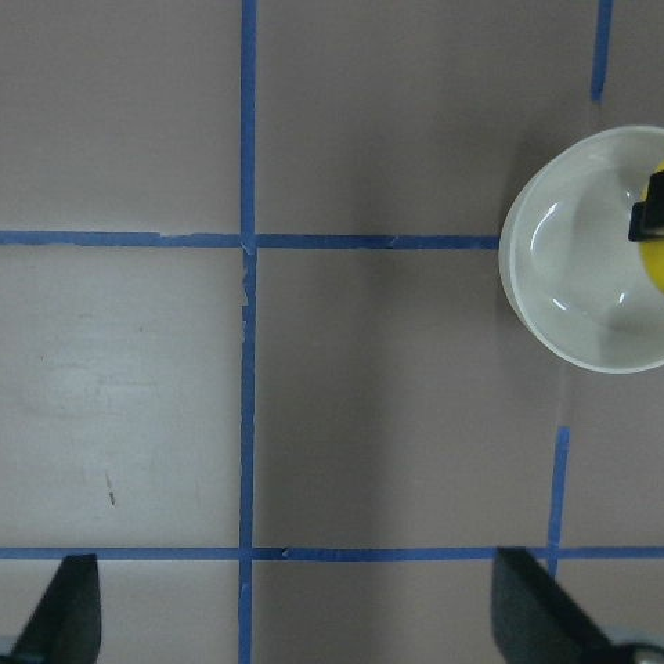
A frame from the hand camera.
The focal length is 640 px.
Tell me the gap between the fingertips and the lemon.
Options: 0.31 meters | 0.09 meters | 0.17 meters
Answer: 0.31 meters
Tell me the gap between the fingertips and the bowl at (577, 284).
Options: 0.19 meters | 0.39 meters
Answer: 0.39 meters
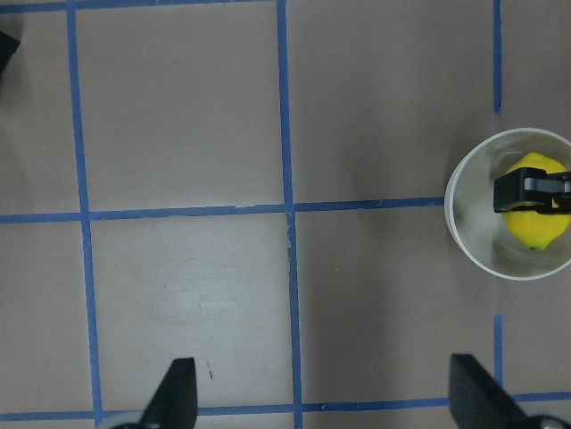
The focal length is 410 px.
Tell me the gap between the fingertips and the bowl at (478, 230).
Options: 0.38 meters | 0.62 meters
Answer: 0.38 meters
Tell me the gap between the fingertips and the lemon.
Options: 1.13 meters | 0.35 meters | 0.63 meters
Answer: 0.35 meters
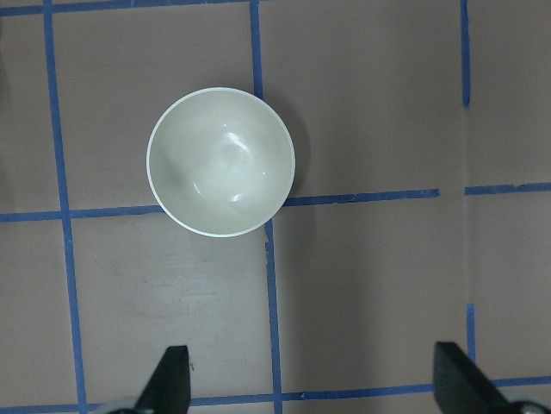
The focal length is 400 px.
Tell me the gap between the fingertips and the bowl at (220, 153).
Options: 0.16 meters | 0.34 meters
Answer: 0.34 meters
